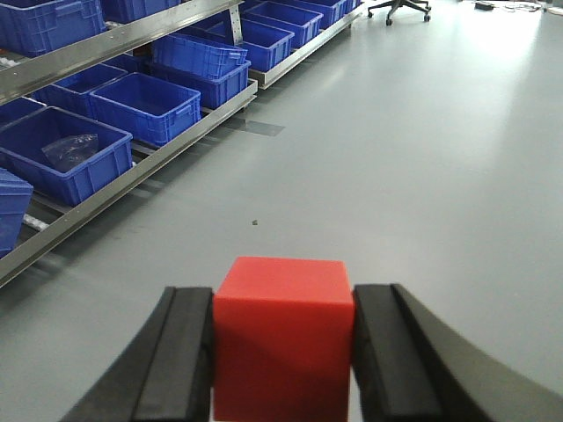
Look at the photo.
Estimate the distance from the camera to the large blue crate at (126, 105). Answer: 2003 millimeters or so.
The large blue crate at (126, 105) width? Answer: 473 millimeters, roughly.
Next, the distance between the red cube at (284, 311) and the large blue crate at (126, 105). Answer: Estimated: 2078 millimeters.
